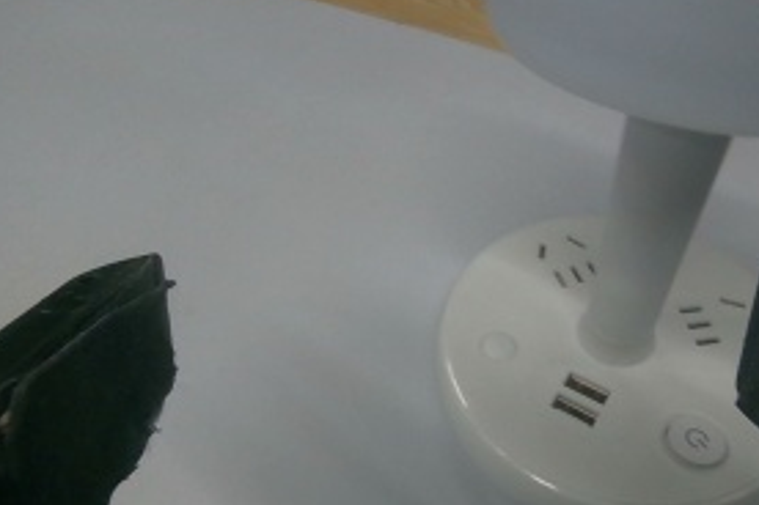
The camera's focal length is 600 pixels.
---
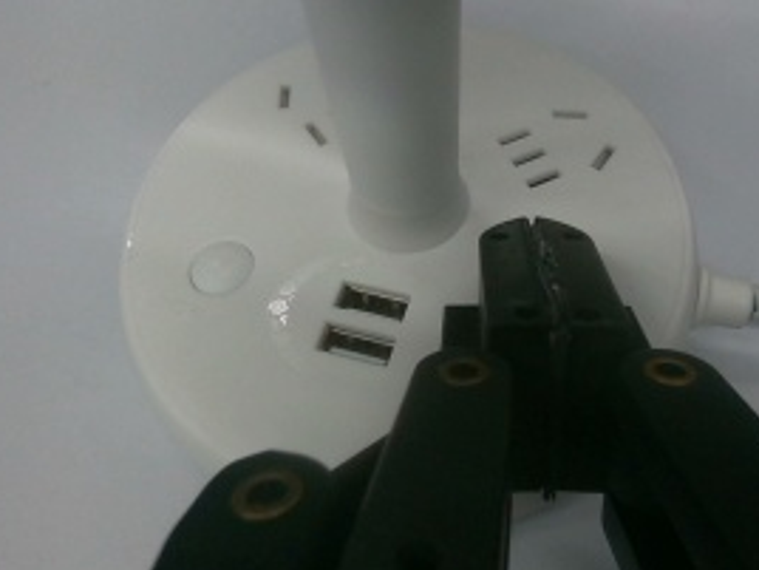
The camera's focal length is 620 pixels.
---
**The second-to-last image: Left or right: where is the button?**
right

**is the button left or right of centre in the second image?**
left

